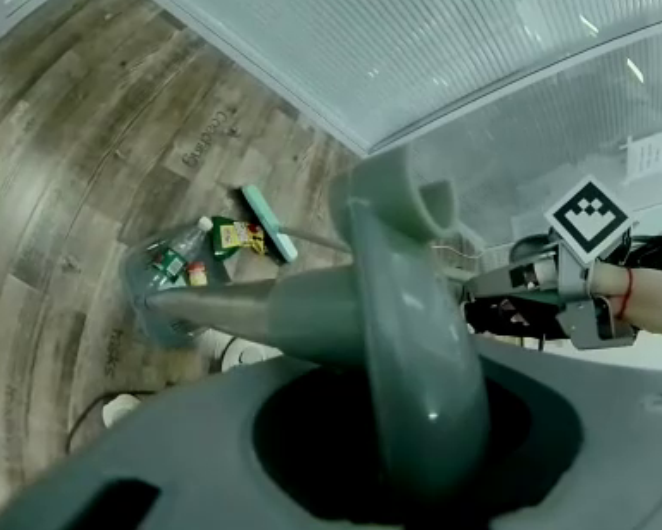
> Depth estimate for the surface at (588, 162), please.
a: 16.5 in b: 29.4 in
b
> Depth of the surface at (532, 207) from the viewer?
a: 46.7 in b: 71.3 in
a
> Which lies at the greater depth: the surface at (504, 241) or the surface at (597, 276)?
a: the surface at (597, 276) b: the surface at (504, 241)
b
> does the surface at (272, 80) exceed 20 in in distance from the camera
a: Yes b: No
a
